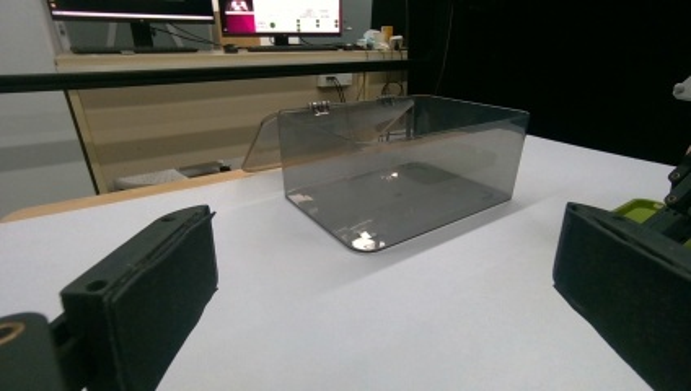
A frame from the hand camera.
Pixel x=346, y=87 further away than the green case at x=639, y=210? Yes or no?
Yes
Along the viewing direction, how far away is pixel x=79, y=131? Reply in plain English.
In camera coordinates, pixel x=79, y=131 has a depth of 3.9 feet.
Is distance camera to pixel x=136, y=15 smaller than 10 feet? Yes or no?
Yes
